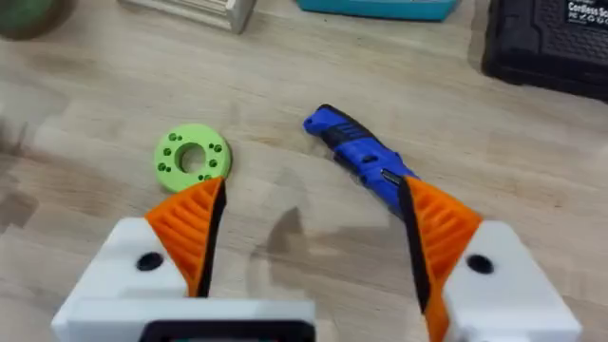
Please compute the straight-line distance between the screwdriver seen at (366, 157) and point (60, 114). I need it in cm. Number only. 39.4
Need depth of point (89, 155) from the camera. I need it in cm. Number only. 43.6
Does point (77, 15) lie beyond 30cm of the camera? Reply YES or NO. YES
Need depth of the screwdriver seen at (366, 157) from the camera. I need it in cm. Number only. 39.5
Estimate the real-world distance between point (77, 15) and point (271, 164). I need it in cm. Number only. 34.6
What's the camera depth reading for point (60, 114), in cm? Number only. 44.8
